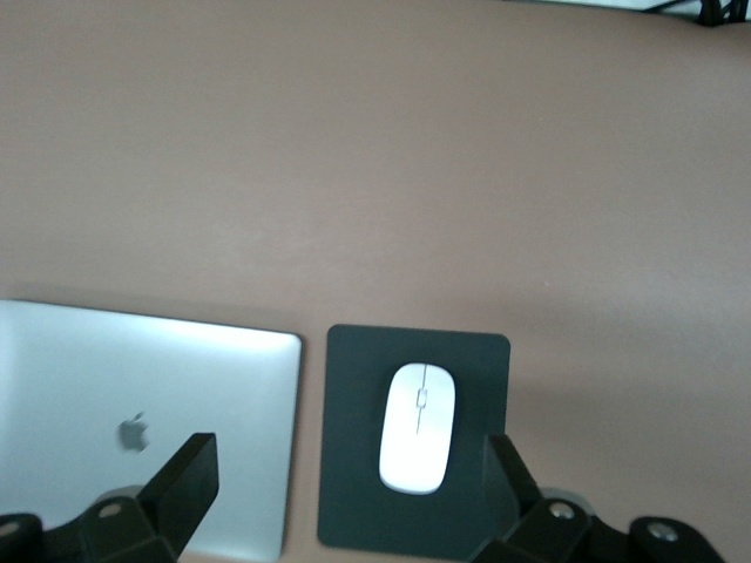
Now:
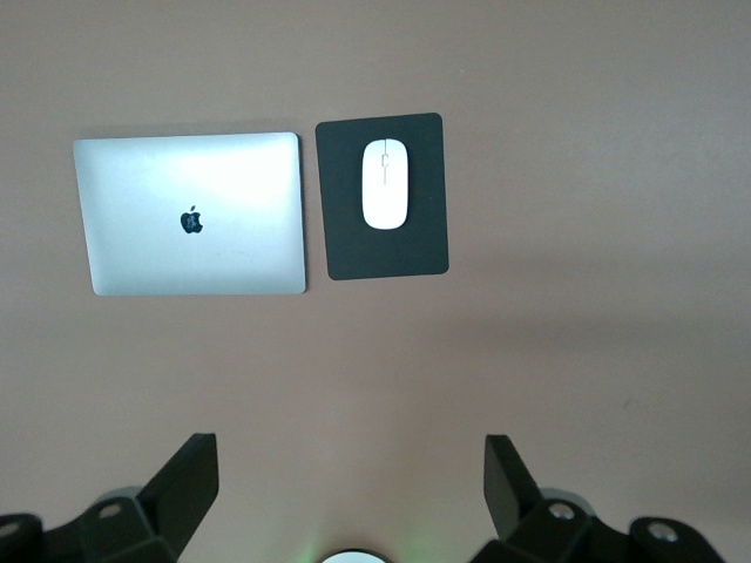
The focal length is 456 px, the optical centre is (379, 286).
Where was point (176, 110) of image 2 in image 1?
[141, 280]
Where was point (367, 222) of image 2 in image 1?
[384, 478]
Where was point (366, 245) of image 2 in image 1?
[378, 507]
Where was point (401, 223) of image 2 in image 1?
[434, 488]
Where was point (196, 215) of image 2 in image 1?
[142, 426]
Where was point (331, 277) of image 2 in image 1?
[320, 540]
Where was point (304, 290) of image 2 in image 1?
[278, 552]
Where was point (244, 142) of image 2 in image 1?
[225, 338]
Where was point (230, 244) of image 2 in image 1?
hidden
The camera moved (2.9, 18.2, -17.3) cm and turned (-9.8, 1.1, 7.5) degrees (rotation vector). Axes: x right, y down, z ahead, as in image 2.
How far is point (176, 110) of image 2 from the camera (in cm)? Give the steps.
In image 1: (141, 280)
Lens distortion: small
Without the rotation = (141, 280) rotated by (9.8, -1.1, -7.5) degrees = (123, 234)
Disparity in y = 234 − 110 = 124 px
Pixels from centre = 234 − 286 = -52 px
Depth = (focal length × move down − pixels from centre × move ahead) / disparity = (456 × 18.2 − (-52) × (-17.3)) / 124 = (8299.2 − 899.6) / 124 = 7399.6 / 124 = 59.7 cm
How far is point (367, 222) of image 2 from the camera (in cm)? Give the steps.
In image 1: (384, 478)
Lens distortion: small
Without the rotation = (384, 478) rotated by (9.8, -1.1, -7.5) degrees = (394, 390)
Disparity in y = 390 − 222 = 168 px
Pixels from centre = 390 − 286 = 104 px
Depth = (focal length × move down − pixels from centre × move ahead) / disparity = (456 × 18.2 − 104 × (-17.3)) / 168 = (8299.2 − (-1799.2)) / 168 = 10098.4 / 168 = 60.1 cm
